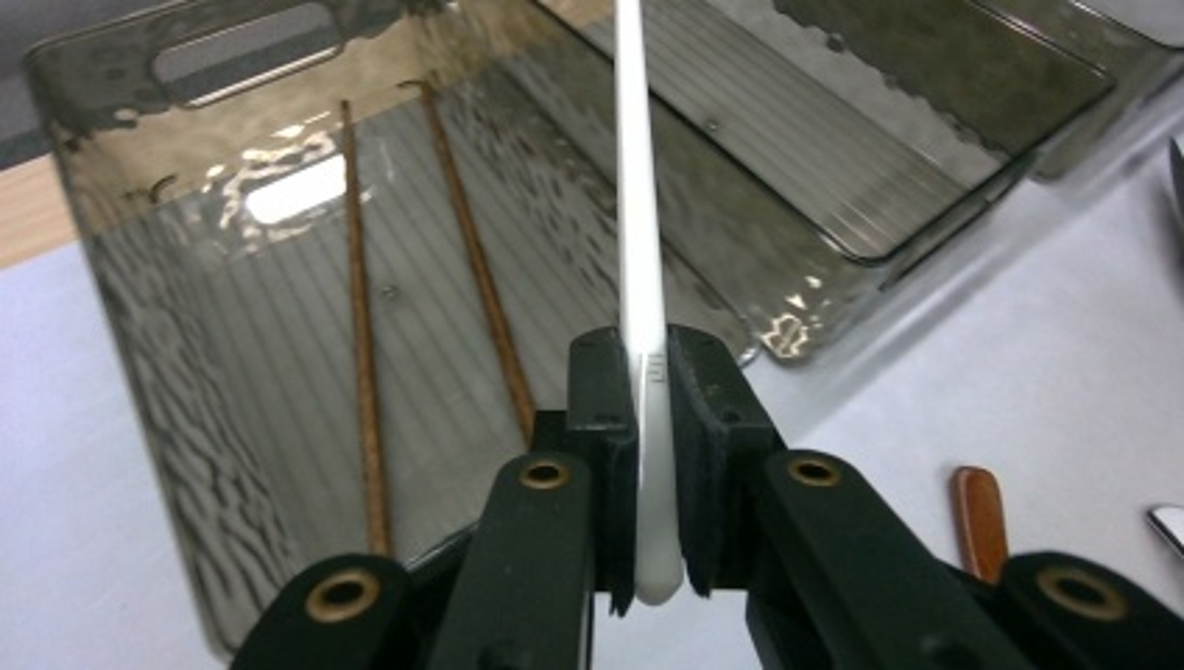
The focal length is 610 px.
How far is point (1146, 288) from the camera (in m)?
0.277
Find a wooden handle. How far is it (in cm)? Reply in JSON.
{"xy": [973, 481], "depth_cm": 22.4}
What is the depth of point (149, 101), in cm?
28.0
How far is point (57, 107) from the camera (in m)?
0.239
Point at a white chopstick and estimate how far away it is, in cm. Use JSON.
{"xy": [652, 428], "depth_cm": 9.7}
